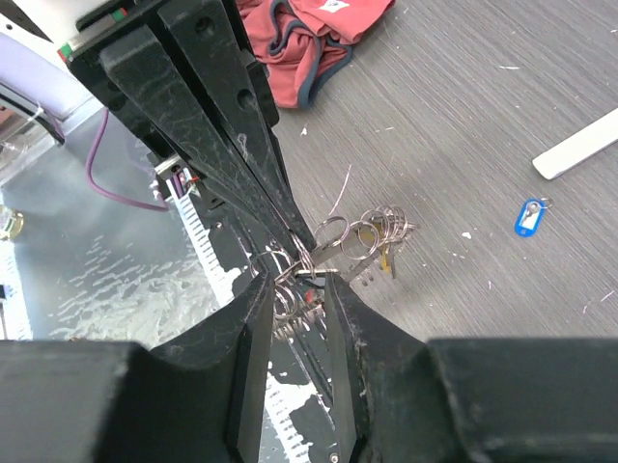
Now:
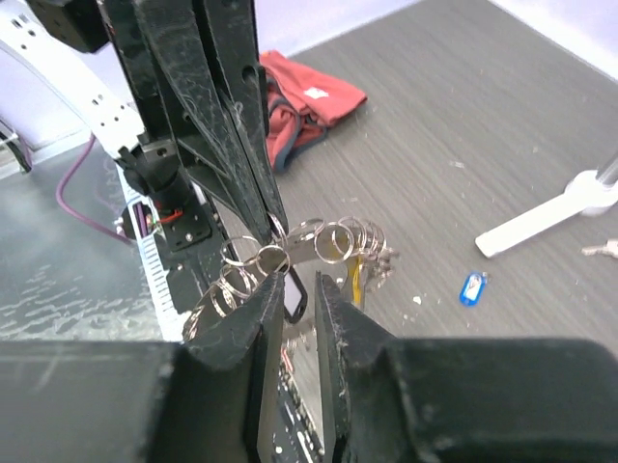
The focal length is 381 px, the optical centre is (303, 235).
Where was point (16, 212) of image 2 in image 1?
[62, 187]
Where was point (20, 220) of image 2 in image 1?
[67, 194]
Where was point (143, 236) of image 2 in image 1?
[179, 197]
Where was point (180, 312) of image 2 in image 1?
[226, 269]
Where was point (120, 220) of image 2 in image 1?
[155, 183]
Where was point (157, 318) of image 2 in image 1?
[207, 278]
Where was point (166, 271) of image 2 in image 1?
[207, 230]
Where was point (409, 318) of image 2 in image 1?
[459, 256]
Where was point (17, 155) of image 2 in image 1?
[48, 129]
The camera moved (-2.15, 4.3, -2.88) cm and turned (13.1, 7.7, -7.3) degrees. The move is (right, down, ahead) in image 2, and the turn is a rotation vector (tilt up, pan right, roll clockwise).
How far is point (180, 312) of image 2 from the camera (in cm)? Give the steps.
In image 1: (226, 269)
Lens distortion: small
Corrected for the turn = (226, 269) rotated by (-13.1, -7.7, 7.3) degrees = (156, 349)
Parallax in y = 349 - 312 = 37 px
Pixels from centre = 349 - 235 = 114 px
Depth = (focal length * move down - pixels from centre * move ahead) / parallax = (381 * 4.3 - 114 * (-2.88)) / 37 = (1638.3 - (-328.32)) / 37 = 1966.62 / 37 = 53.2 cm
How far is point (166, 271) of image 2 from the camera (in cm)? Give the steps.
In image 1: (207, 230)
Lens distortion: small
Corrected for the turn = (207, 230) rotated by (-13.1, -7.7, 7.3) degrees = (143, 303)
Parallax in y = 303 - 271 = 32 px
Pixels from centre = 303 - 235 = 68 px
Depth = (focal length * move down - pixels from centre * move ahead) / parallax = (381 * 4.3 - 68 * (-2.88)) / 32 = (1638.3 - (-195.84)) / 32 = 1834.14 / 32 = 57.3 cm
